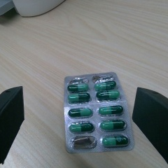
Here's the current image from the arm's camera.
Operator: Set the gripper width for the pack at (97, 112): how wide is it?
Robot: 57 mm wide.
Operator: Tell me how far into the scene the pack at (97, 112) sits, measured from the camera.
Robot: About 137 mm from the camera.
